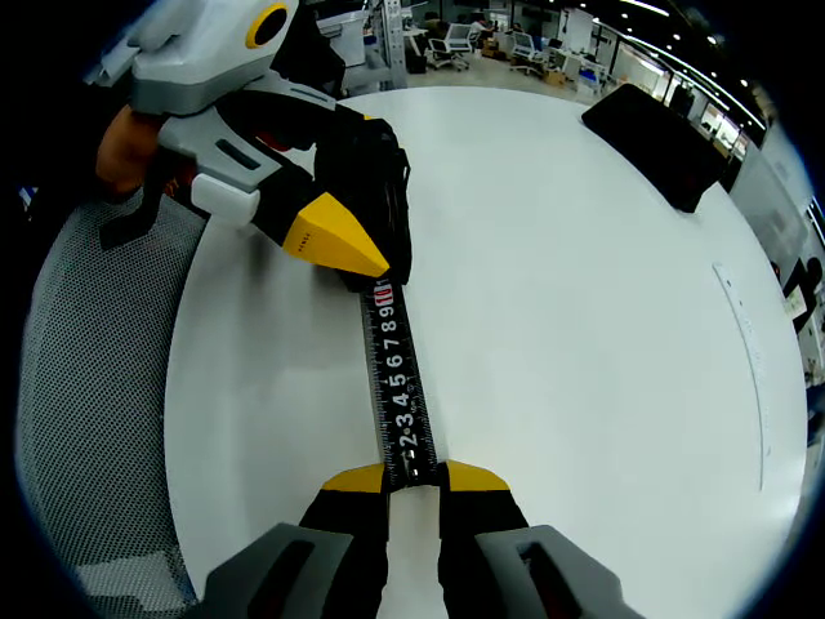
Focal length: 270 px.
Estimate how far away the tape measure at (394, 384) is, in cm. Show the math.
Actual span: about 2.2 cm
Opposite edges: (371, 389), (419, 379)
Apparent span = sqrt((419 - 371)^2 + (389 - 379)^2) = 49 px
Distance from the camera = focal length * actual span / apparent span = 270 * 2.2 / 49 = 12.1 cm
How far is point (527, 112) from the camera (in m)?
0.277
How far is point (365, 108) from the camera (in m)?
0.308
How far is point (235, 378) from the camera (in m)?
0.152
